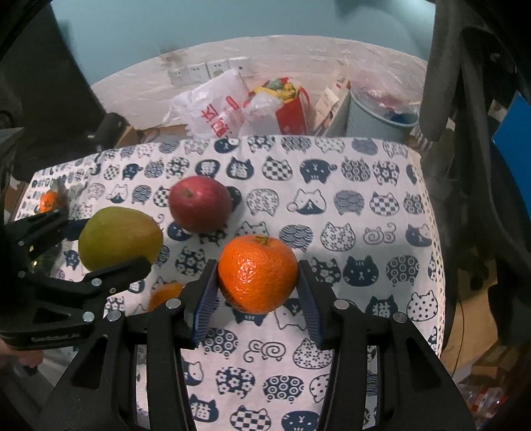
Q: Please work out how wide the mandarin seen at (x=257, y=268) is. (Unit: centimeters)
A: about 4.2 centimeters
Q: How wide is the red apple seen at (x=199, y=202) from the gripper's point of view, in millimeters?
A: about 70 millimeters
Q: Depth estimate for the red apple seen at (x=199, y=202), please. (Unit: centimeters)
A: about 21.0 centimeters
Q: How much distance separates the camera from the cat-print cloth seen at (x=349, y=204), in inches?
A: about 9.4 inches
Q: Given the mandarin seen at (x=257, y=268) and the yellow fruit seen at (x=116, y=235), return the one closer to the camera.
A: the mandarin
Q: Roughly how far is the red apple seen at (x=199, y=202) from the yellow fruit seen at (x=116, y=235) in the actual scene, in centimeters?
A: about 10.1 centimeters
